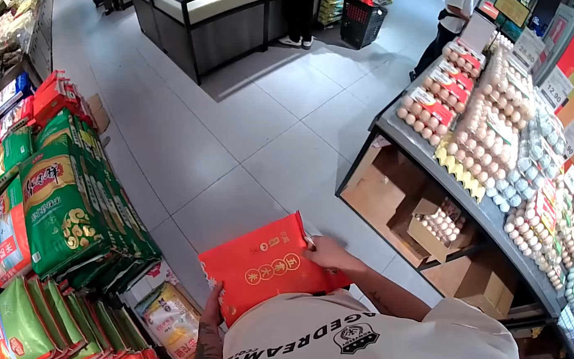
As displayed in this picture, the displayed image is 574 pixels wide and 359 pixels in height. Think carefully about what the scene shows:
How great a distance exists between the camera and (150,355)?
2.891 feet

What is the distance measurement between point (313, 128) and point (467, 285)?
1.584 m

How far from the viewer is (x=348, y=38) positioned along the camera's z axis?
7.815 ft

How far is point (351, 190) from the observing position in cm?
159.0

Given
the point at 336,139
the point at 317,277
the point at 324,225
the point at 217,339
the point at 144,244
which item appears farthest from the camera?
the point at 336,139

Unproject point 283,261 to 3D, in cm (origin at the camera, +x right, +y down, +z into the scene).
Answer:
(-0.9, 21.4, 64.4)

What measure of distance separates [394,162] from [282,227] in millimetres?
1342

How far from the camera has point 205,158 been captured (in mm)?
1725

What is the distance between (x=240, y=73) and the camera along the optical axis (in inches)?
81.31

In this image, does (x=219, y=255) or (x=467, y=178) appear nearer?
(x=219, y=255)

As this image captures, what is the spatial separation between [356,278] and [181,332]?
110.0 cm

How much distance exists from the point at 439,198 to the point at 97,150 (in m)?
2.210

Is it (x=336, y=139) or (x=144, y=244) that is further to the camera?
(x=336, y=139)

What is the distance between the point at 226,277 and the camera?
654mm

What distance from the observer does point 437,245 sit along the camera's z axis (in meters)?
1.138

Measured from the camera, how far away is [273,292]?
0.604 metres

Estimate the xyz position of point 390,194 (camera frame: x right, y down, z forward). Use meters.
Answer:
(0.679, 0.105, 1.574)

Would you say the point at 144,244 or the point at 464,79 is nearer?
the point at 464,79

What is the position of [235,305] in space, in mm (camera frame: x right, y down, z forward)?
(-135, 340, 614)

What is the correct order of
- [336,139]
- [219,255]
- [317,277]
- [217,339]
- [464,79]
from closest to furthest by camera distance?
1. [217,339]
2. [317,277]
3. [219,255]
4. [464,79]
5. [336,139]

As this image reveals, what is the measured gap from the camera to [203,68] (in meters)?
1.803

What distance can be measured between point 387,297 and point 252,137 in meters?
1.532

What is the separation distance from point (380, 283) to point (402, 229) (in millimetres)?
1067
